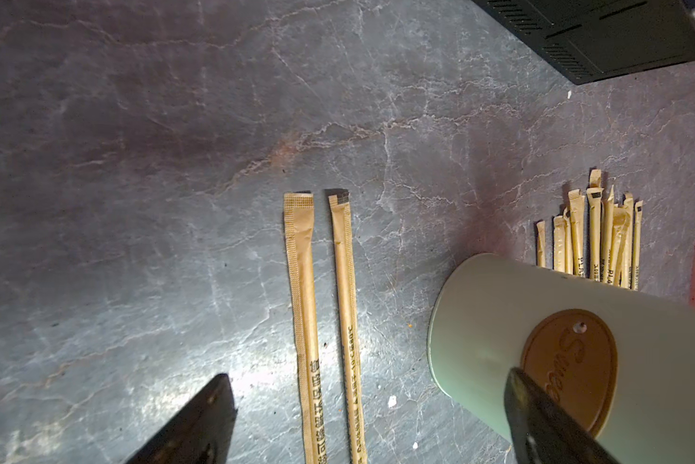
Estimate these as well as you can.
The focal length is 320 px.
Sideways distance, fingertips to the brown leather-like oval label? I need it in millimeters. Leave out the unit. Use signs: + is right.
94

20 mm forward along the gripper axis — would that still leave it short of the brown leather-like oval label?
Yes

